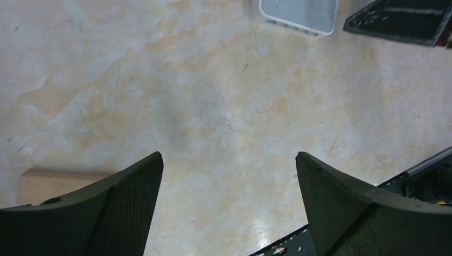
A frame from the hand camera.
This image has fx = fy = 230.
1. Tell me the sideways offset of the wooden block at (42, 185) relative to the end effector. Use a full sentence.
The arm's lateral step to align the jaws with the wooden block is 155 mm left.
